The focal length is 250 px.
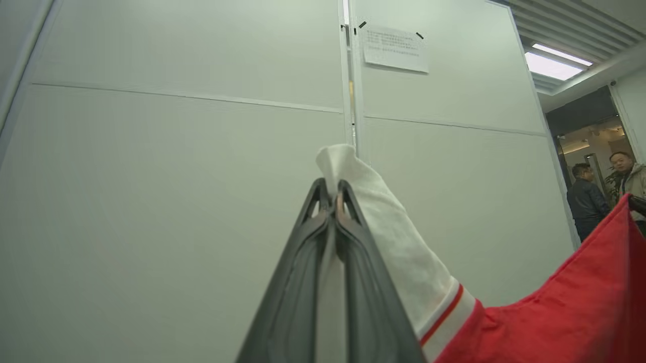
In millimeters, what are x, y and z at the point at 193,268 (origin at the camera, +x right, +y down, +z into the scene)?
(-286, 208, 544)

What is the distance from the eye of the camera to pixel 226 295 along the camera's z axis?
0.56m

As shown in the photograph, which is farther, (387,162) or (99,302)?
(387,162)

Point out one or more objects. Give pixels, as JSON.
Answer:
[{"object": "taped paper notice", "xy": [396, 47]}, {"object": "pale panelled wall", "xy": [176, 176]}]

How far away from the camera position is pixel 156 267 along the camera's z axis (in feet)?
1.71

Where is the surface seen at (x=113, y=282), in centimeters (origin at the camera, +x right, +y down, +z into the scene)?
(-43.1, 22.1, 49.1)

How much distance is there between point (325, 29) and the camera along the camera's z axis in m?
0.81

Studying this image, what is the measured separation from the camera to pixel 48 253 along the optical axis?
0.46m

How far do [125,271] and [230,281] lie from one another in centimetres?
21.2

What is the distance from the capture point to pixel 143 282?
20.15 inches

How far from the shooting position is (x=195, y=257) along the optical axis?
1.800 feet

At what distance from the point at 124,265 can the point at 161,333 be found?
0.537 feet

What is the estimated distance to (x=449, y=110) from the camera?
895 millimetres

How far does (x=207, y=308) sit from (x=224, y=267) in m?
0.09

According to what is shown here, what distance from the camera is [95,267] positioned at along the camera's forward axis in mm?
479

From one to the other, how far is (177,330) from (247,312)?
5.75 inches
